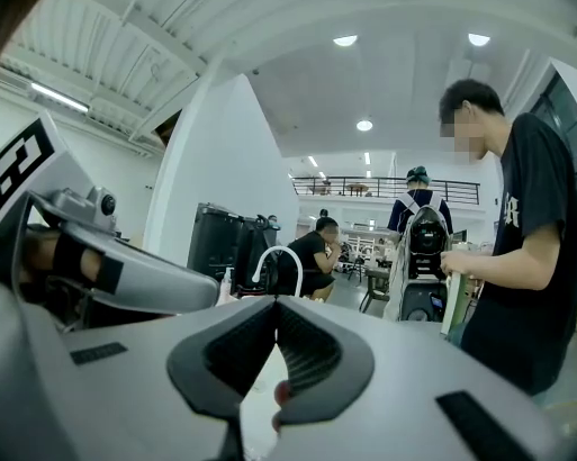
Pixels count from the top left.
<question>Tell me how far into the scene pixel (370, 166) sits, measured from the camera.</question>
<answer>579.3 centimeters</answer>
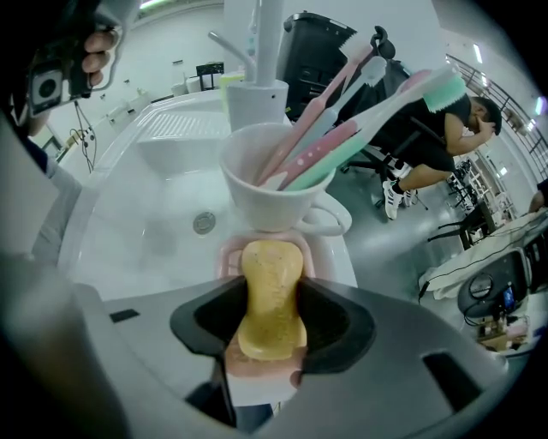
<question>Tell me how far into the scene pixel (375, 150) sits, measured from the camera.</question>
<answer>111.3 centimeters</answer>
